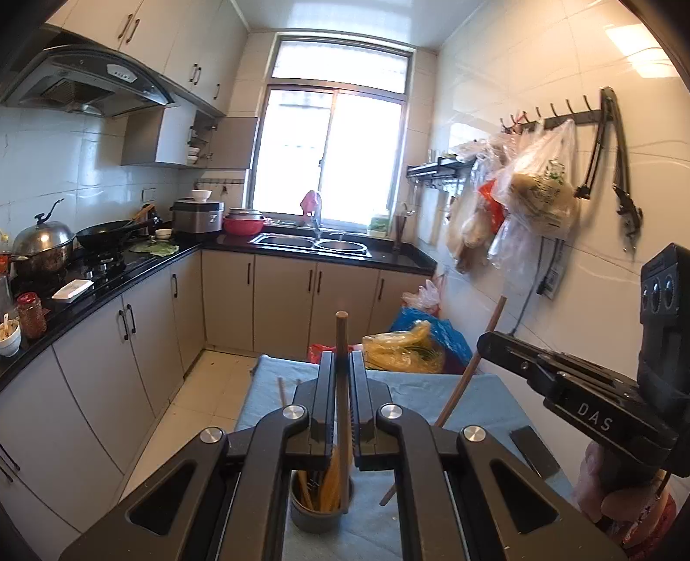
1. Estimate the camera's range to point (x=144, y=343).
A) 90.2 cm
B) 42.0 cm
A) 90.2 cm
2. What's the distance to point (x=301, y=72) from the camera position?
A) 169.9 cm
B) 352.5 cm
A) 169.9 cm
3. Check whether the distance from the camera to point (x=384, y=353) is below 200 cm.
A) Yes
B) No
A) Yes
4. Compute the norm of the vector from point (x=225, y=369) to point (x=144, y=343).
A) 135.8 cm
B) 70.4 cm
B) 70.4 cm
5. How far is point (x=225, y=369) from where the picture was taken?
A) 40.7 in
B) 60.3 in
B) 60.3 in
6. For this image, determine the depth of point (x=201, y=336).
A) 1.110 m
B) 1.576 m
B) 1.576 m
